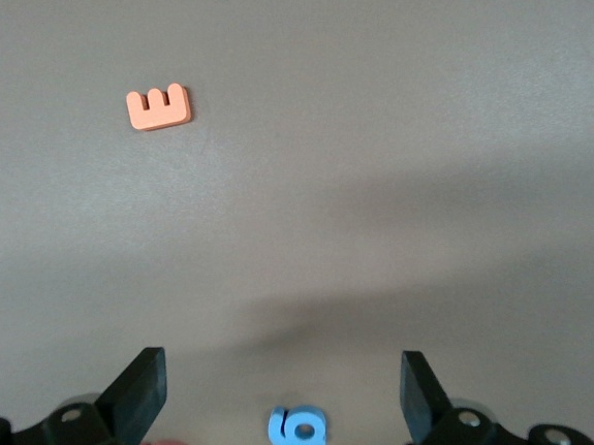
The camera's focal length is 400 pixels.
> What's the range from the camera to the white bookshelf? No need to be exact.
No white bookshelf in view.
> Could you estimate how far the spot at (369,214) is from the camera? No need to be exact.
22 centimetres.
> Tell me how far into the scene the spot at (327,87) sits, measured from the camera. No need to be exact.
22 centimetres.
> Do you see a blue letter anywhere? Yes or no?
Yes.
